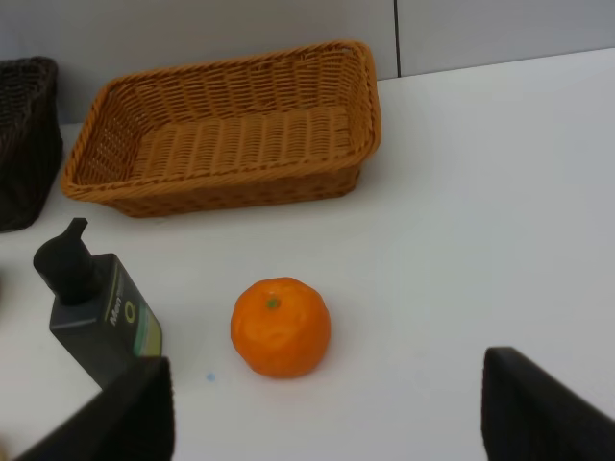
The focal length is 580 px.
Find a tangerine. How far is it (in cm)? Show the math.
Position in the image: (281, 326)
Endpoints: (230, 328), (331, 328)
Span in the image = 331 - 230 = 101 px
Physical span: about 7.2 cm
Distance from the camera = focal length * physical span / span in the image = 580 * 7.2 / 101 = 41.3 cm
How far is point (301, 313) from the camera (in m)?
0.397
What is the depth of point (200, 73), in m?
0.601
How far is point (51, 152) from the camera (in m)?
0.593
